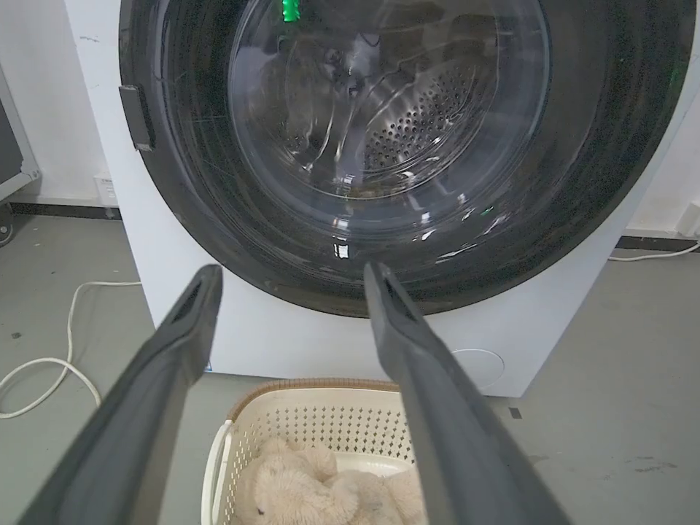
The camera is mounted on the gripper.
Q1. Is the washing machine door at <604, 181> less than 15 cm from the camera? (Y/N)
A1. N

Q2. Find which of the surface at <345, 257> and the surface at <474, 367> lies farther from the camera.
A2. surface at <474, 367>

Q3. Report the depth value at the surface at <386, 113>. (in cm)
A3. 39.4

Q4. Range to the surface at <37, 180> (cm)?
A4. 93.6

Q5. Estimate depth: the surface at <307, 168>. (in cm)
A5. 41.9

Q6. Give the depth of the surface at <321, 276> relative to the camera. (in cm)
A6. 41.8

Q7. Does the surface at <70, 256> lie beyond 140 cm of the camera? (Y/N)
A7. N

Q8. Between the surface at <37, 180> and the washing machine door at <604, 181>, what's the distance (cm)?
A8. 131.9

